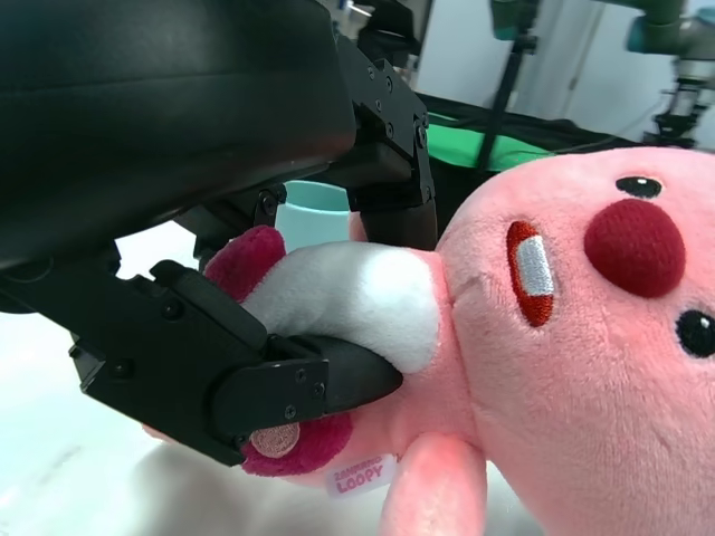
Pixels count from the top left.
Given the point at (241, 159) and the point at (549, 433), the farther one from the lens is the point at (549, 433).
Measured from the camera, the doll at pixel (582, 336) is 3.6 inches away.
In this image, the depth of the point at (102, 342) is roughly 2.9 inches.
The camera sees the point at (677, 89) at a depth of 34.8 inches.
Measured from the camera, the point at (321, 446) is 4.6 inches away.
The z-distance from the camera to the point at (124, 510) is 7.7 inches.
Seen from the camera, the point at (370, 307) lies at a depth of 4.3 inches.
